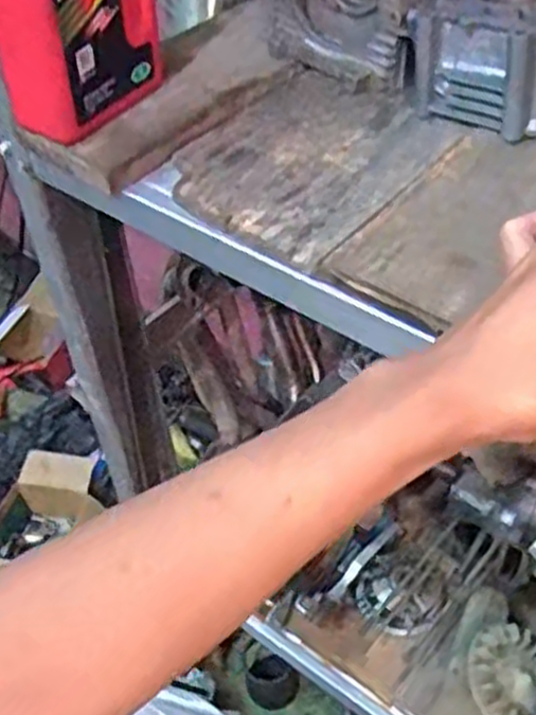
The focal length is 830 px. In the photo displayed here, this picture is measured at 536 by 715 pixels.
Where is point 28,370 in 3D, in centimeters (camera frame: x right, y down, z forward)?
(-51.2, 2.8, 177.3)

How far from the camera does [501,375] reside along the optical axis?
345 millimetres

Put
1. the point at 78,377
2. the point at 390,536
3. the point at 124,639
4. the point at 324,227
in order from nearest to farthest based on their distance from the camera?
1. the point at 124,639
2. the point at 324,227
3. the point at 78,377
4. the point at 390,536

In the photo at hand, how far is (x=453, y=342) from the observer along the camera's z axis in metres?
0.360

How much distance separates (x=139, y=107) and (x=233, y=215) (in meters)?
0.130

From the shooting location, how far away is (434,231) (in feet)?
1.682

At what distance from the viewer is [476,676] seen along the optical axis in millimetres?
827

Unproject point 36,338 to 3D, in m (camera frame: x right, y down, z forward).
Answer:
(-0.509, -0.041, 1.832)

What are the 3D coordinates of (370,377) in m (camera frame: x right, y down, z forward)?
(0.045, 0.009, 0.364)

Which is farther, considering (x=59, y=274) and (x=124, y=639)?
(x=59, y=274)

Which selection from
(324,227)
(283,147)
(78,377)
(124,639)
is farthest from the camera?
(78,377)

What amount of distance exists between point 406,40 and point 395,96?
4.2 cm

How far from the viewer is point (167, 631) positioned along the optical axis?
313 millimetres

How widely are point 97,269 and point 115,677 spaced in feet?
1.660

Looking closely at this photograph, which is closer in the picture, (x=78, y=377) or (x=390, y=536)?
(x=78, y=377)

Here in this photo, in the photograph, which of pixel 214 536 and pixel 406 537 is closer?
pixel 214 536

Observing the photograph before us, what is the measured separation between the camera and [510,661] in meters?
0.865

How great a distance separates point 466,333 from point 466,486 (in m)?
0.559

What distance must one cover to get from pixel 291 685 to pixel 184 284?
0.778 metres

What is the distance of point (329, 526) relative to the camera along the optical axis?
33.9 cm

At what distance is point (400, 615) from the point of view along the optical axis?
924 mm

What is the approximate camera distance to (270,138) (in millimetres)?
598

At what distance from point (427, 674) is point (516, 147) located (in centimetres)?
58.3
